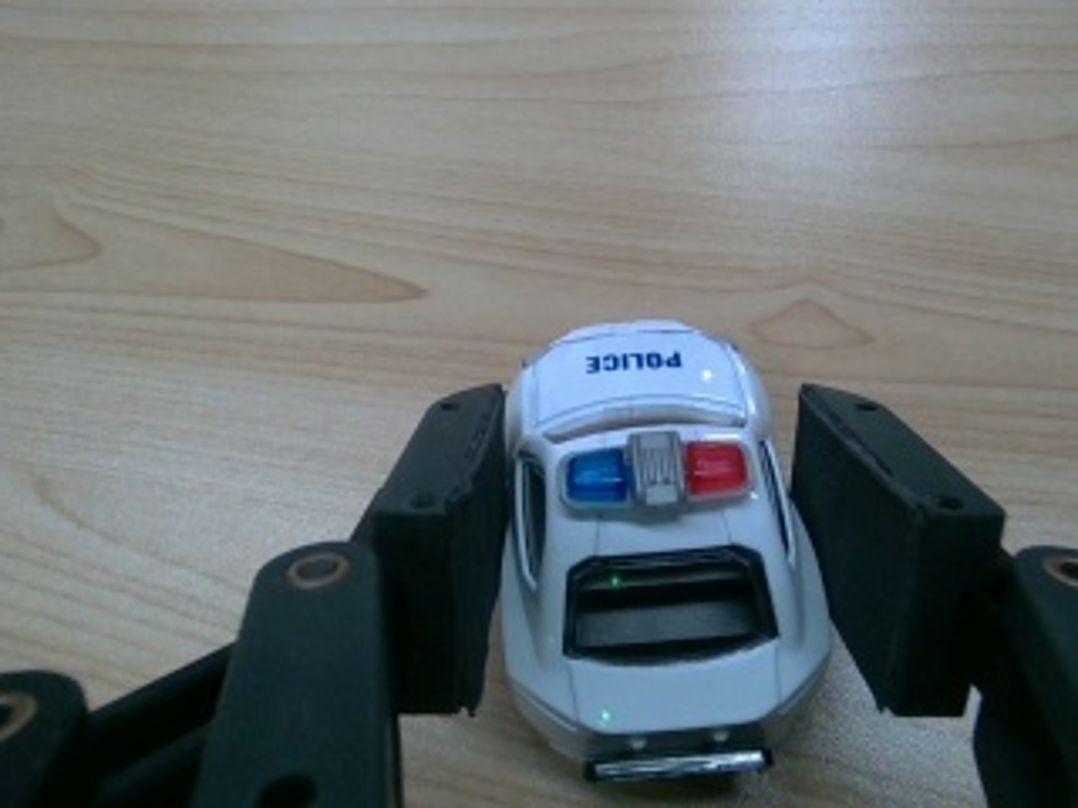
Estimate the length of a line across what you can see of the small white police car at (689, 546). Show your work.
Physical span ≈ 3.6 cm
Endpoints: (504, 560), (806, 538)
Span in the image = √((806 − 504)² + (560 − 538)²) = 303 px
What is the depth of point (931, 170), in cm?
15.0
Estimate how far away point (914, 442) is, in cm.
7.9
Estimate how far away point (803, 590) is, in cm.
8.4
